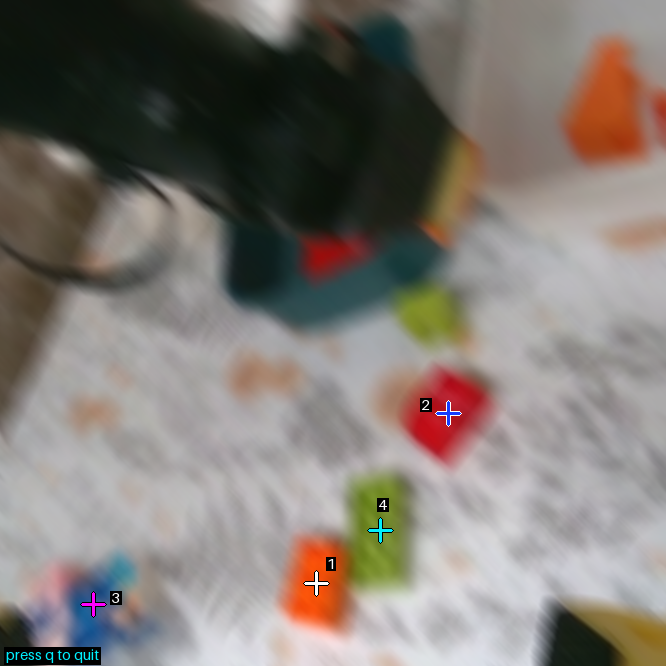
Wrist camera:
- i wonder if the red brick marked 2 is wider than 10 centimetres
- Nope.
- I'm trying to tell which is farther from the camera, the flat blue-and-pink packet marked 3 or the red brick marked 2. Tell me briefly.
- Probably the flat blue-and-pink packet.
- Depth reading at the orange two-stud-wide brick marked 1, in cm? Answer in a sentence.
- It's about 38.2 centimetres away.
